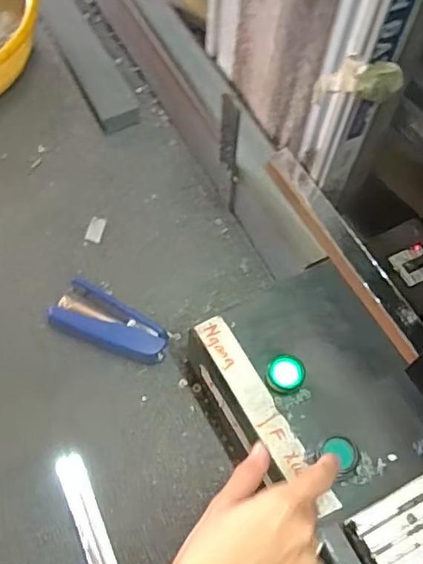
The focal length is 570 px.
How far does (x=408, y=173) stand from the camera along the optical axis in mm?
490

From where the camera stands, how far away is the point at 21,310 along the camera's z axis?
522 millimetres

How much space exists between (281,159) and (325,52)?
0.112m

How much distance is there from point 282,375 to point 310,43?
242 mm

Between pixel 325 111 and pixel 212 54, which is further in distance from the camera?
pixel 212 54

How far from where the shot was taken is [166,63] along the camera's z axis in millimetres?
643

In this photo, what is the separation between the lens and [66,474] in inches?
17.99

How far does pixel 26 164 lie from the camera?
2.001 ft

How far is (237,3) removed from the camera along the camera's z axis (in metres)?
0.518

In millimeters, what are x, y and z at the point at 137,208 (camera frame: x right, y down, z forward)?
(-77, -72, 591)

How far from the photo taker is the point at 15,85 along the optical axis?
2.155ft

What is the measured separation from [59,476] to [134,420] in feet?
0.258

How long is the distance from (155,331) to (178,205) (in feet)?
0.504

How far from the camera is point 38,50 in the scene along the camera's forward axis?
0.676m

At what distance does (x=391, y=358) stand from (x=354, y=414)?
0.054 metres

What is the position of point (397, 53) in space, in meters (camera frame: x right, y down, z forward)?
(0.121, -0.146, 0.396)

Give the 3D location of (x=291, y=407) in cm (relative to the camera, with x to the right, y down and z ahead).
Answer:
(5.9, 9.5, 41.6)

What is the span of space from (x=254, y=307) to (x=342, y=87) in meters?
0.169

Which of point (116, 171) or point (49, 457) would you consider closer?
point (49, 457)

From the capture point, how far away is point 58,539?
43.5 cm

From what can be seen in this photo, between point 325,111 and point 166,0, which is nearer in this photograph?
point 325,111

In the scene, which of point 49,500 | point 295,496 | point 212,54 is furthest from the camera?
point 212,54

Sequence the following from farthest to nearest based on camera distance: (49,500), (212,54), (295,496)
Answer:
(212,54)
(49,500)
(295,496)
